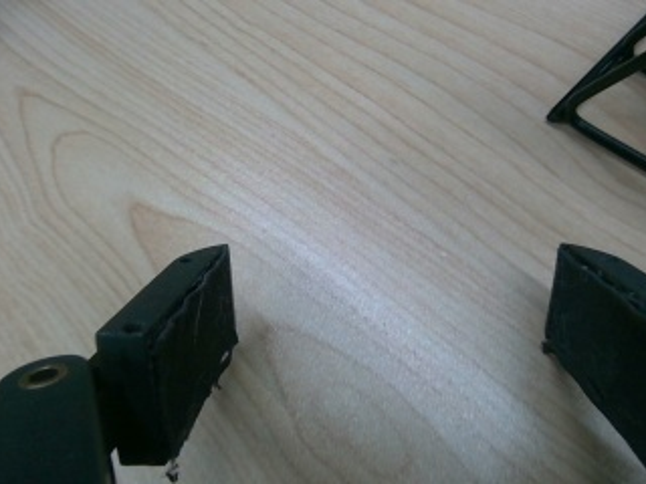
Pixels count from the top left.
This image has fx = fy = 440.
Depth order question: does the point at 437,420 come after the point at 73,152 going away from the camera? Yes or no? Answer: no
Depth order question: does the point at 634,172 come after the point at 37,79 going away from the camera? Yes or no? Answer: no
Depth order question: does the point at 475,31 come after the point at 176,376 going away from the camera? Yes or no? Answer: yes
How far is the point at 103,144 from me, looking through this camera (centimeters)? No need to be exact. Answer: about 15 centimeters
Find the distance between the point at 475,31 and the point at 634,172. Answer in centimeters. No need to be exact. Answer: about 7 centimeters
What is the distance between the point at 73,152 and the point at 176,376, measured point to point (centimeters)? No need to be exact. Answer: about 11 centimeters
